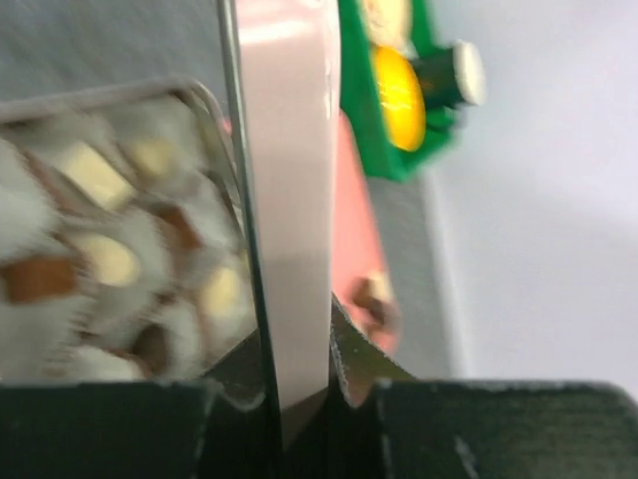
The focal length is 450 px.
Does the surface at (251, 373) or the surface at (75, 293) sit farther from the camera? the surface at (75, 293)
